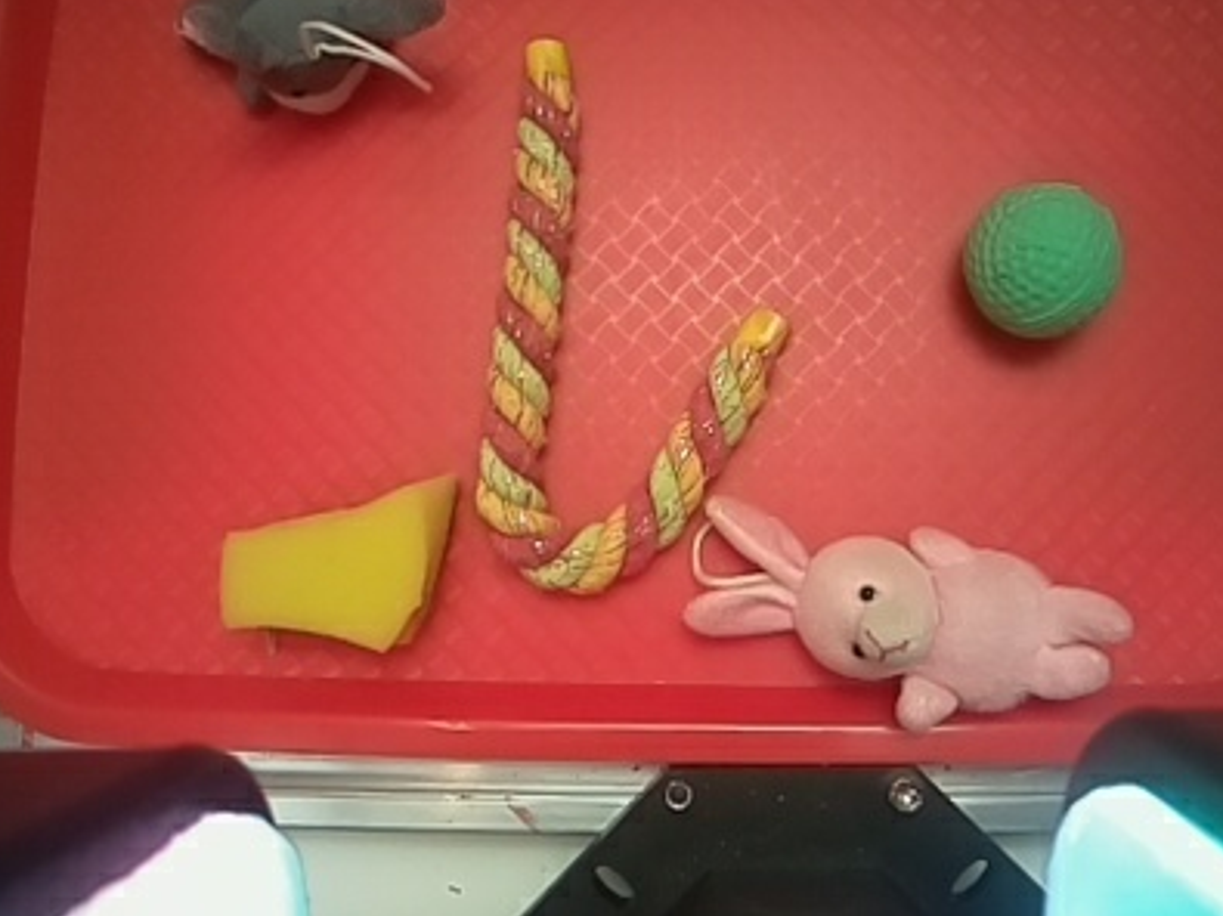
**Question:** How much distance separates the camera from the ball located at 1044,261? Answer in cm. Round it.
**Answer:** 27 cm, roughly.

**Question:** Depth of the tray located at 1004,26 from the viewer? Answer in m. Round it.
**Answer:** The depth is 0.30 m.

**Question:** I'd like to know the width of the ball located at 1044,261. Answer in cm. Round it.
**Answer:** About 4 cm.

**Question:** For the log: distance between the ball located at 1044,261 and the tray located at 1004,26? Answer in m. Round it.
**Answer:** 0.09 m or so.

